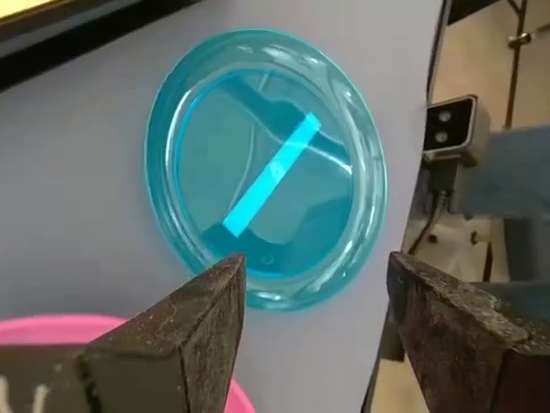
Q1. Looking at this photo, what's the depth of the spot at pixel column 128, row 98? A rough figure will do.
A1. 17cm

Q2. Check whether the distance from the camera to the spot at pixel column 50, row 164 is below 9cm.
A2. no

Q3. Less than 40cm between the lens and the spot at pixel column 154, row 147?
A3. yes

